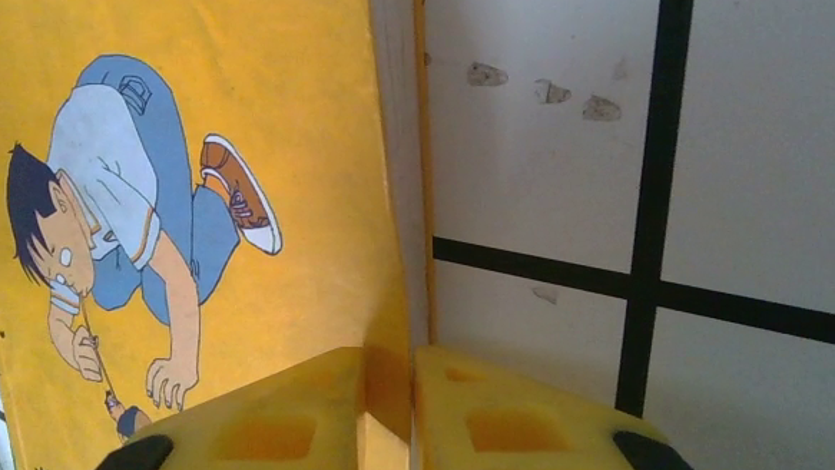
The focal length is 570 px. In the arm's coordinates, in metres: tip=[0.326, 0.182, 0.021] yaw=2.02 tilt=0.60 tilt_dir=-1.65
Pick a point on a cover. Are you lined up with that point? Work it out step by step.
Cover: at (204, 176)
Spot straight below the gripper: (388, 376)
Error right in the picture ~ -0.034 m
Error up in the picture ~ 0.032 m
Picture right, in the arm's axes = (cos(yaw), sin(yaw)) = (cos(2.02), sin(2.02)) = (-0.434, 0.901)
Picture up, in the arm's axes = (-sin(yaw), cos(yaw)) = (-0.901, -0.434)
Move = error right * picture right + error up * picture up = -0.034 * (-0.434, 0.901) + 0.032 * (-0.901, -0.434) = (-0.014, -0.045) m
Goal = tip + move = (0.326, 0.182) + (-0.014, -0.045) = (0.312, 0.137) m
Distance to move = sqrt((-0.014)**2 + (-0.045)**2) = 0.047 m
Lined up (within 0.02 m)? 0.047 >= 0.02, so no
